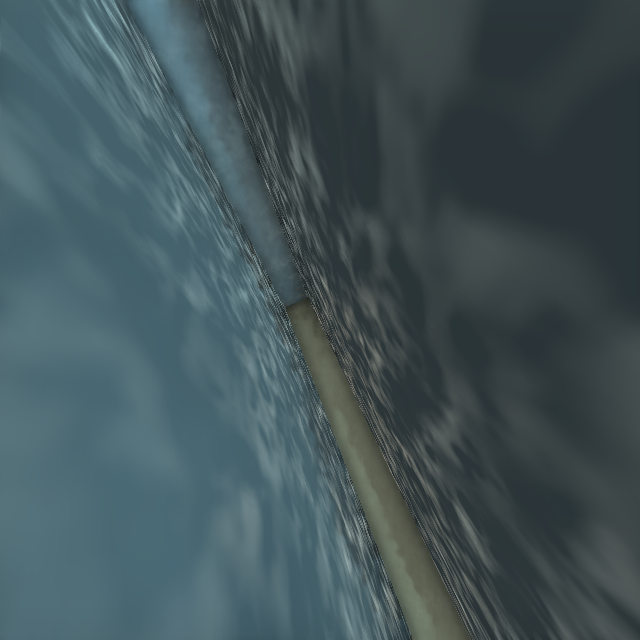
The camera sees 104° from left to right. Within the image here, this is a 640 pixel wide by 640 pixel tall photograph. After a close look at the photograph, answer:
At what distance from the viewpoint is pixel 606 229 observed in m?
0.043

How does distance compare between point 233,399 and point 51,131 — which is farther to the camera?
point 233,399

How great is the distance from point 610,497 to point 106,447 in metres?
0.135

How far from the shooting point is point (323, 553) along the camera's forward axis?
0.213 meters

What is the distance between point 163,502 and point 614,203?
0.132 metres

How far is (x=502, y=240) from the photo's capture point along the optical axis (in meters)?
0.063

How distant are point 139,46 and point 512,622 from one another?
0.802 m

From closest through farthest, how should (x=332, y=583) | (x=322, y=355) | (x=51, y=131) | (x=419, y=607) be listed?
(x=51, y=131) < (x=332, y=583) < (x=419, y=607) < (x=322, y=355)

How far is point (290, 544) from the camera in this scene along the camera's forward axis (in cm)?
15.8

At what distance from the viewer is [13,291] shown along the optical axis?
0.208 feet

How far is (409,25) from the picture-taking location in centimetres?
6.3

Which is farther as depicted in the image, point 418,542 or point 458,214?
point 418,542

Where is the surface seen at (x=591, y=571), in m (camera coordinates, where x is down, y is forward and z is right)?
(0.084, 0.083, 0.090)

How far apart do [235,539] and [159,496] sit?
49mm

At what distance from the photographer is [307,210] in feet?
0.961

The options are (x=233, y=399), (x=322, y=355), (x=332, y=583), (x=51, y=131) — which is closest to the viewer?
(x=51, y=131)

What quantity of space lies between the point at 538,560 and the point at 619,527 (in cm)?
7.7

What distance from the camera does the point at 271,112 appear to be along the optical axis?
0.258 meters

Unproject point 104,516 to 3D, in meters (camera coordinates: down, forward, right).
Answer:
(0.049, 0.062, -0.054)

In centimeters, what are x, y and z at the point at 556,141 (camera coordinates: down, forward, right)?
(-3.2, 4.5, 4.2)

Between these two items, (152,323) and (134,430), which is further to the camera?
(152,323)

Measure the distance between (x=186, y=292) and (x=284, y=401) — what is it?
19.8 cm

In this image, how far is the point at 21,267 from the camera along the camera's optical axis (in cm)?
6.8
